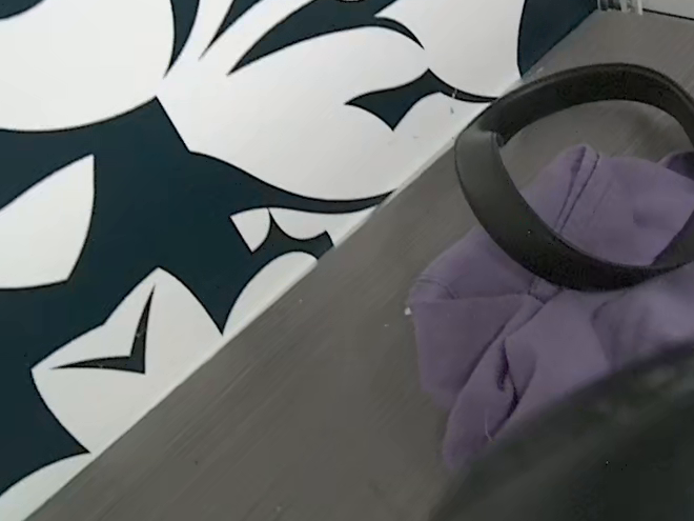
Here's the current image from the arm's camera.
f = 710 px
### Estimate, in the real 3D scene, the distance from the surface at [555, 276] to the surface at [358, 137]. A rough figure will do.
Approx. 27 cm.

### From the camera, how far is the surface at [188, 327]? A rough figure will do.
Approx. 58 cm.

### how far apart the surface at [188, 327] and the surface at [170, 109]
A rough figure will do.
Approx. 16 cm.

### Distance of the surface at [400, 433] relative to the surface at [151, 39]? A rough figure will do.
Approx. 30 cm.

### Report the depth value at the surface at [400, 433]. A rough figure will do.
Approx. 46 cm.

